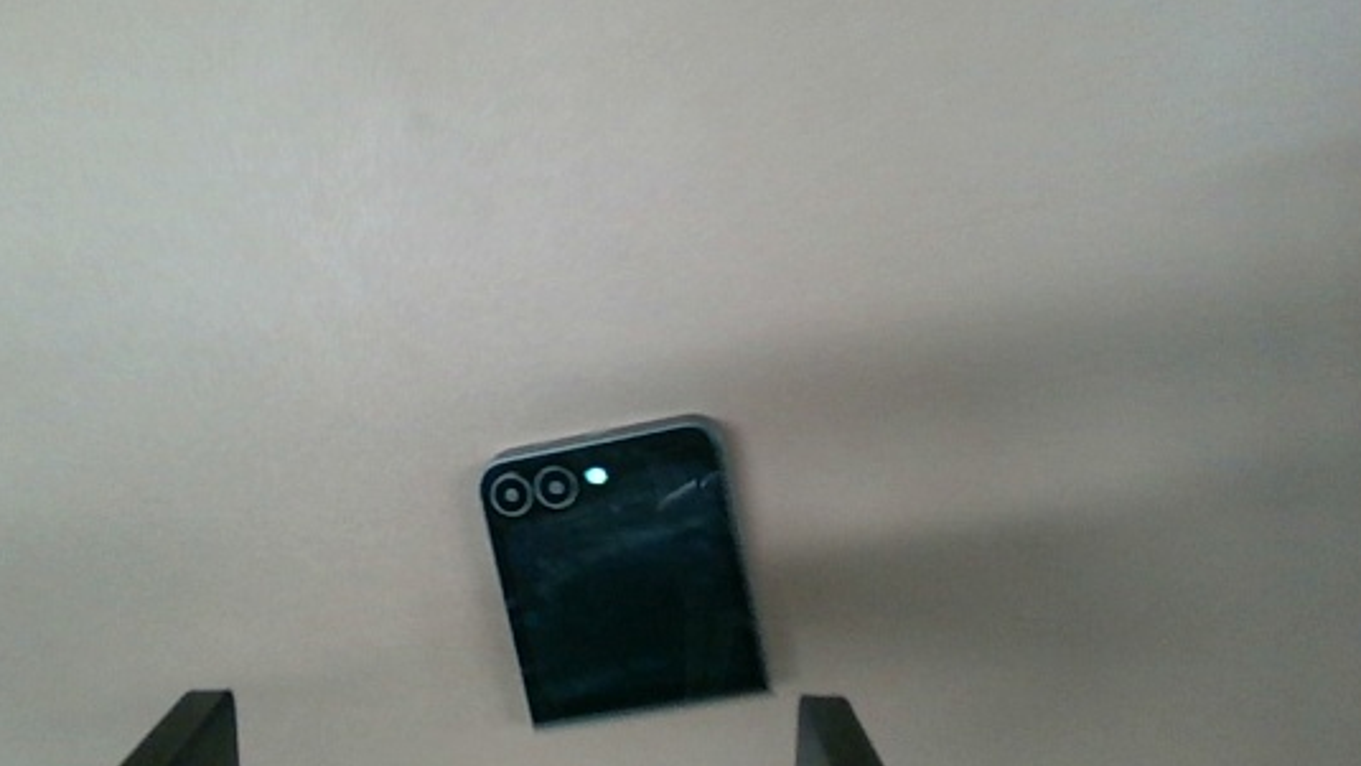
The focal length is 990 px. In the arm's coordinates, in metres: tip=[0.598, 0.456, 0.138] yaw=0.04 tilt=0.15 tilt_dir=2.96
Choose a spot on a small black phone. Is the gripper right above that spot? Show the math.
Small black phone: pixel (621, 568)
Going straight down, the gripper lands at: (611, 532)
Error right in the picture: about 0.003 m
Error up in the picture: about -0.011 m
Picture right, in the arm's axes = (cos(yaw), sin(yaw)) = (cos(0.04), sin(0.04)) = (0.999, 0.040)
Picture up, in the arm's axes = (-sin(yaw), cos(yaw)) = (-0.040, 0.999)
Move = error right * picture right + error up * picture up = 0.003 * (0.999, 0.040) + (-0.011) * (-0.040, 0.999) = (0.003, -0.011) m
Target = tip + move = (0.598, 0.456) + (0.003, -0.011) = (0.601, 0.445) m
Length of the move = sqrt(0.003^2 + (-0.011)^2) = 0.011 m
Lined up (within 0.02 m)? 0.011 < 0.02, so yes
